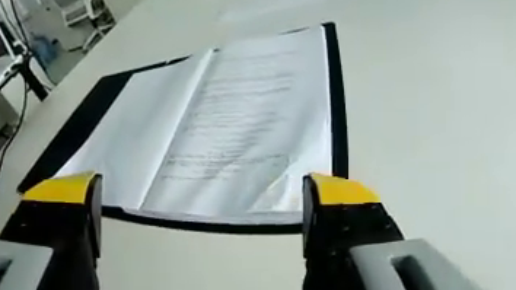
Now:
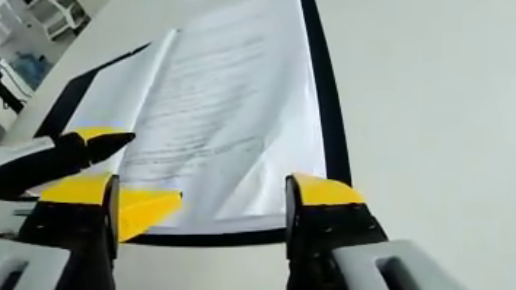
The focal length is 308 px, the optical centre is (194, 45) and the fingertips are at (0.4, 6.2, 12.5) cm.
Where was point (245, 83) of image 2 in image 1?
[275, 111]
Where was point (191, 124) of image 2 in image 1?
[229, 137]
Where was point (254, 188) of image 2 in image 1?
[279, 192]
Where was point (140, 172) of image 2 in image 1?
[183, 171]
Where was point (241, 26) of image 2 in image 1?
[273, 60]
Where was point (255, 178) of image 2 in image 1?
[280, 185]
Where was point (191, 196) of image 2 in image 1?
[227, 193]
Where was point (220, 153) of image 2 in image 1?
[253, 163]
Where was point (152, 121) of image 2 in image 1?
[193, 130]
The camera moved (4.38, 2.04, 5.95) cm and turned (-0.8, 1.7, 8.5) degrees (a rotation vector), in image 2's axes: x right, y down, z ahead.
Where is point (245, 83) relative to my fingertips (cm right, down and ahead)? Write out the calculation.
In image 1: (275, 111)
Lens distortion: too large to triangulate
Estimated depth ≈ 26.7 cm
Right of the camera = (x - centre x) × depth / focal length = (245 - 194) × 26.7 / 308 = 4.4 cm
Down from the camera = (y - centre y) × depth / focal length = (83 - 45) × 26.7 / 308 = 3.3 cm
From the fingertips = (right, down, depth) - fingertips = (4.4, 3.3, 26.7) - (0.4, 6.2, 12.5) = (4.0, -2.9, 14.2) cm
Would closing now pinch that exact spot? no
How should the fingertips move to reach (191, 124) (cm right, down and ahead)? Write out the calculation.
In image 1: (229, 137)
Lens distortion: small
Corrected for the turn = (229, 137) rotated by (0.8, -1.7, -8.5) degrees = (232, 127)
Disparity in x = 232 - 191 = 41 px
Pixels from centre = 232 - 194 = 38 px
Depth = (focal length × move right - pixels from centre × move ahead) / disparity = (308 × 4.38 - 38 × 5.95) / 41 = (1349.04 - 226.1) / 41 = 1122.94 / 41 = 27.4 cm
Right of the camera ≈ -0.3 cm
Down from the camera ≈ 7.2 cm
From the fingertips = (right, down, depth) - fingertips = (-0.3, 7.2, 27.4) - (0.4, 6.2, 12.5) = (-0.7, 1.0, 14.9) cm
Would closing now pinch that exact spot? no
